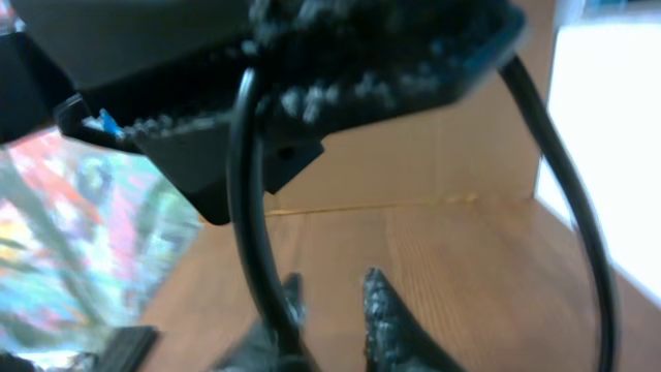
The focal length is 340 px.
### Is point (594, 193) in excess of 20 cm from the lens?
Yes.

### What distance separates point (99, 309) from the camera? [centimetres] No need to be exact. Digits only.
103

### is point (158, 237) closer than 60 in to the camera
Yes.

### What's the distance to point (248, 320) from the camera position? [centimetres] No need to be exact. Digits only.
53

